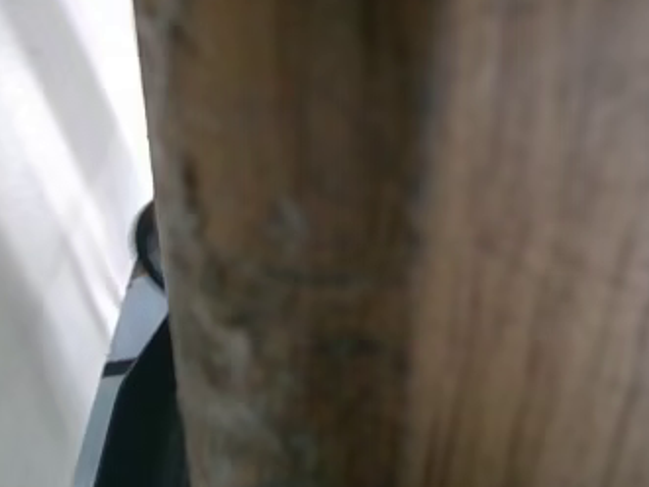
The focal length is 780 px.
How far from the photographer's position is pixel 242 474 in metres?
0.07

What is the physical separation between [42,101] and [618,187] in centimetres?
32.1

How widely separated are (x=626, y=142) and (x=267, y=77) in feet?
0.07

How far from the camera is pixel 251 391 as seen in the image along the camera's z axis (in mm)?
59

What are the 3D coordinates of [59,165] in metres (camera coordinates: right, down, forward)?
(-0.117, -0.035, 0.337)

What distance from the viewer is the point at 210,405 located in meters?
0.06

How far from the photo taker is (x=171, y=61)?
0.05 metres

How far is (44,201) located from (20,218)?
2.3cm

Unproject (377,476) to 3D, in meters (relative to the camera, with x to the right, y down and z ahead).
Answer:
(0.004, 0.018, 0.061)

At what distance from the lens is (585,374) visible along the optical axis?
57 millimetres

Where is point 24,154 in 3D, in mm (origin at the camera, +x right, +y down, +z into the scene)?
(-122, -36, 307)

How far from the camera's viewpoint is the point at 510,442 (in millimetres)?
60

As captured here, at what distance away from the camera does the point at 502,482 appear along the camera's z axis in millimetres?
62

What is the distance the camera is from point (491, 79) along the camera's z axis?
4.5 centimetres

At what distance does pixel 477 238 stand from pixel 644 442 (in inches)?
0.95

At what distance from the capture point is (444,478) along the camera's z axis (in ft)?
0.20

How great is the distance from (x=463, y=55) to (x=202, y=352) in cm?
3.1
